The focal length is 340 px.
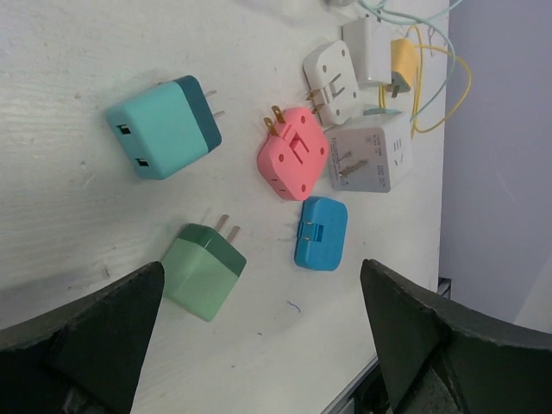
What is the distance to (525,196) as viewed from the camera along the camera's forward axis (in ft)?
1.916

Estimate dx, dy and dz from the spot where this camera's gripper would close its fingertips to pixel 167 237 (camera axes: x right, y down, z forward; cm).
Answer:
(-5.9, -0.8, 5.0)

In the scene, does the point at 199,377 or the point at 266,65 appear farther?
the point at 266,65

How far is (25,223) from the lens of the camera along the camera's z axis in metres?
0.145

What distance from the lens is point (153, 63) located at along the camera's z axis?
7.23 inches

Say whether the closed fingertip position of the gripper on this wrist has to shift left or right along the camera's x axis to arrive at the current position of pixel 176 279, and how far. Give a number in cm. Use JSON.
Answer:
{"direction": "left", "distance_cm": 4.8}

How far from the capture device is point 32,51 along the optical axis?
0.143 m

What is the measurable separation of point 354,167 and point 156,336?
0.205 m

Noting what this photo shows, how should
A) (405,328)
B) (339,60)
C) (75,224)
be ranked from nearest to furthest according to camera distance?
(405,328), (75,224), (339,60)

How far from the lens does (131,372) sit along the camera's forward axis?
113mm

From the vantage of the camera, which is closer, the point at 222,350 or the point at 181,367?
the point at 181,367

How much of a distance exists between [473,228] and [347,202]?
42.0cm

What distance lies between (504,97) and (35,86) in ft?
2.224

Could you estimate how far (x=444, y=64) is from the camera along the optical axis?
0.562 meters

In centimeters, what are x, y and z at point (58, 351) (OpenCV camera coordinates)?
(-5.1, 3.2, 7.6)

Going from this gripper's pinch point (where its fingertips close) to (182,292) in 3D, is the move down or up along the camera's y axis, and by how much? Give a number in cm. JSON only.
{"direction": "down", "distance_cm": 2.0}

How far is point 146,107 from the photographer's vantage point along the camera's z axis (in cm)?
15.7

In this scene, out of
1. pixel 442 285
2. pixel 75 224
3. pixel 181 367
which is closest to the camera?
pixel 75 224

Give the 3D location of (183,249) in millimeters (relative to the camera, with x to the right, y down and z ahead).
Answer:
(-55, 22, 188)

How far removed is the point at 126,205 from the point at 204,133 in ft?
0.187

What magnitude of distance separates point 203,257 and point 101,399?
0.317ft

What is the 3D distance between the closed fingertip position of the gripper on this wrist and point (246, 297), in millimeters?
113

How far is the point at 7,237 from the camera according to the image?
5.54 inches

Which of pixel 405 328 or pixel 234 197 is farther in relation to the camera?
pixel 234 197

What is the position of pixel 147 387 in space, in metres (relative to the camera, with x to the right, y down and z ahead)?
(-0.079, 0.105, 0.196)

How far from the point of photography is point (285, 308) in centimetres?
28.8

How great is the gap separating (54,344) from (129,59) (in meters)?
0.150
